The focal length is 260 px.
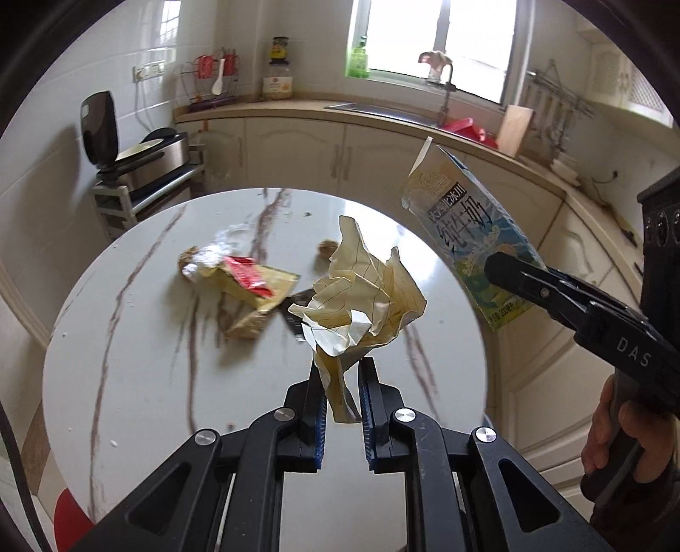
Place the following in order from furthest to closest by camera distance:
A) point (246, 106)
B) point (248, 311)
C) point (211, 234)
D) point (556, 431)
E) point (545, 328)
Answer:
point (246, 106)
point (545, 328)
point (556, 431)
point (211, 234)
point (248, 311)

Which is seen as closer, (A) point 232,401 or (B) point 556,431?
(A) point 232,401

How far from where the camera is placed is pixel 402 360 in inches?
10.84

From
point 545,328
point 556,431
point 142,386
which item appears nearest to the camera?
point 142,386

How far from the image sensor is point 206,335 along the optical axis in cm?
26.4

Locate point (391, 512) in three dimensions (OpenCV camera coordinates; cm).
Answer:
(3.9, 17.4, 16.9)

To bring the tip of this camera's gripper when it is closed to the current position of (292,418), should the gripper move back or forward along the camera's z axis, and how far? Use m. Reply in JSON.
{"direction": "back", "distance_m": 0.054}

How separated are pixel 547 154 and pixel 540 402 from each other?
1.265 meters

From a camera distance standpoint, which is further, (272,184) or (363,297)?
(272,184)

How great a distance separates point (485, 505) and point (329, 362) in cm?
7.1

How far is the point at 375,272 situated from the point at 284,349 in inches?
6.78

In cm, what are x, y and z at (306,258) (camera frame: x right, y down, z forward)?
(-5.0, -5.7, 36.8)

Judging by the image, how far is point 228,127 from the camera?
896 mm

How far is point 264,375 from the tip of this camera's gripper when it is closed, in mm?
142

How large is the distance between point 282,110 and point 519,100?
1.204 metres

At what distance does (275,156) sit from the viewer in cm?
96.0

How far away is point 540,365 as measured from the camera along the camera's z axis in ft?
2.406

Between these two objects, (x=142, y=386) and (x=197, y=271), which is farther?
(x=197, y=271)

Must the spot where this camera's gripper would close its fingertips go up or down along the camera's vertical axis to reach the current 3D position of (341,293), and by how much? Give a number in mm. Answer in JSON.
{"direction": "up", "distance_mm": 38}

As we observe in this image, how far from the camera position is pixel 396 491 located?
0.183 m

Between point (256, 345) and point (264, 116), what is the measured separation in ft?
3.228

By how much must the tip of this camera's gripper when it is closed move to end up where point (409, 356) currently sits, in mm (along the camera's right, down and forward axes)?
(71, 26, 149)

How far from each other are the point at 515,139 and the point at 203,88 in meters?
1.410

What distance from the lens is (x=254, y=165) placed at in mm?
1003

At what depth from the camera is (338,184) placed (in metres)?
0.991

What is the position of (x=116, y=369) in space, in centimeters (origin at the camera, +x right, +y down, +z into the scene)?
(-24.9, 7.6, 21.3)

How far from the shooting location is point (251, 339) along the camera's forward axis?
0.270 meters
